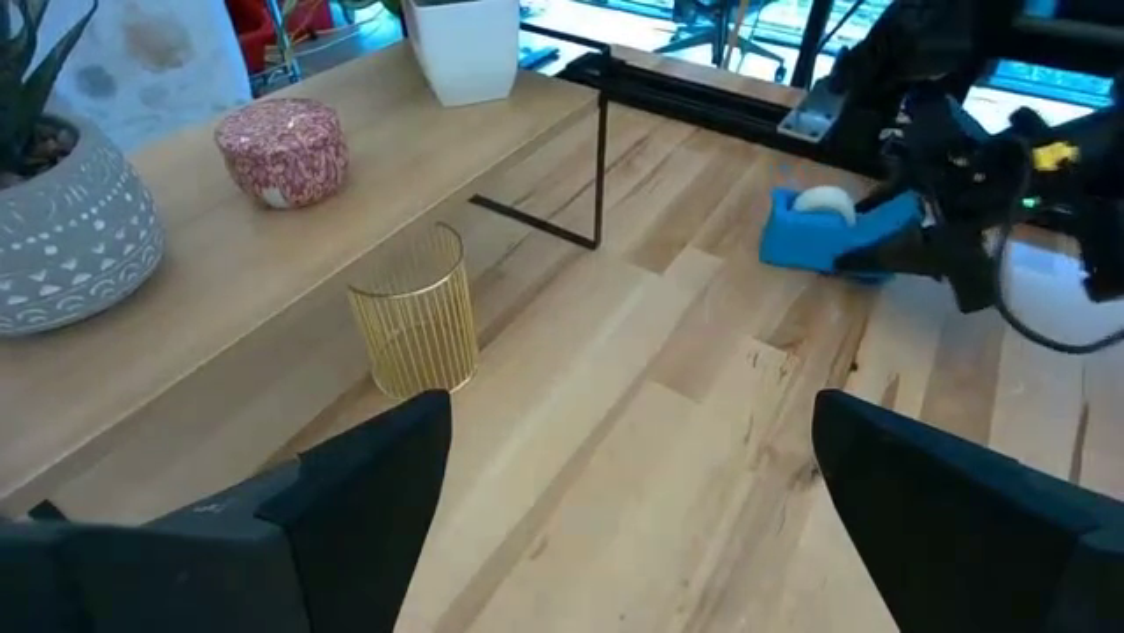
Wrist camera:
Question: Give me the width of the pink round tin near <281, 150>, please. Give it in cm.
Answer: approximately 6.1 centimetres

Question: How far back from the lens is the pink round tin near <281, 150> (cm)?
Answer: approximately 28.7 centimetres

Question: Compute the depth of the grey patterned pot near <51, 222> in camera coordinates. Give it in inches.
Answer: approximately 8.4 inches

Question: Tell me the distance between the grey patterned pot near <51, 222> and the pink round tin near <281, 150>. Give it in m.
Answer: approximately 0.102 metres

